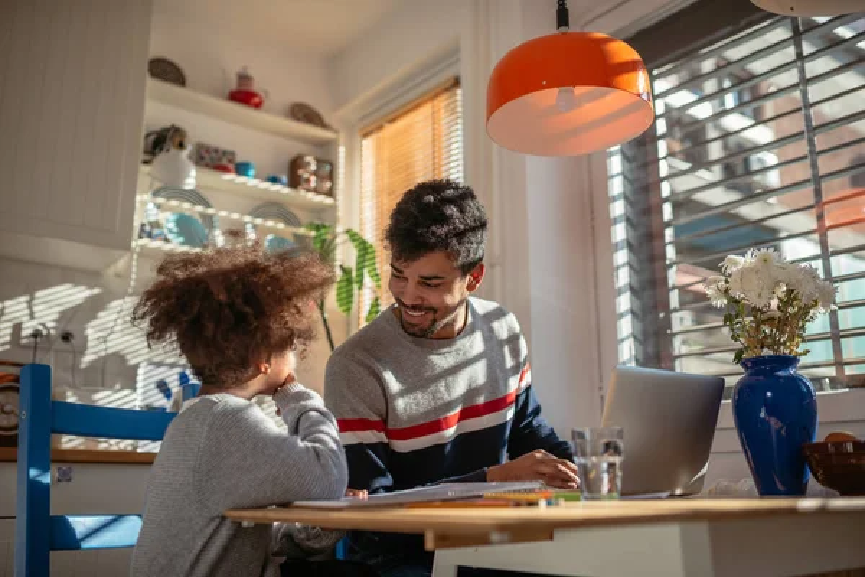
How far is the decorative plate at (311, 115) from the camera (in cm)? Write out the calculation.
Edges: (288, 113), (329, 125)
True span ≈ 21.7 cm
Apparent span = √((329 - 288)² + (125 - 113)²) = 43 px
Focal length ≈ 790 px
Depth = focal length · true span / apparent span = 790 · 21.7 / 43 = 398.7 cm
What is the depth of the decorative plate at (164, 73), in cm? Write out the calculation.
Edges: (147, 66), (186, 77)
True span ≈ 17.8 cm
Apparent span = √((186 - 147)² + (77 - 66)²) = 41 px
Depth = focal length · true span / apparent span = 790 · 17.8 / 41 = 343.0 cm
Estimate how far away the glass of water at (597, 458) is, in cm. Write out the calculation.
Edges: (597, 427), (597, 498)
True span ≈ 8.8 cm
Apparent span = 498 - 427 = 71 px
Depth = focal length · true span / apparent span = 790 · 8.8 / 71 = 97.9 cm
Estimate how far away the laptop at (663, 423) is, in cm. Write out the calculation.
Edges: (661, 369), (661, 496)
True span ≈ 21.4 cm
Apparent span = 496 - 369 = 127 px
Depth = focal length · true span / apparent span = 790 · 21.4 / 127 = 133.1 cm
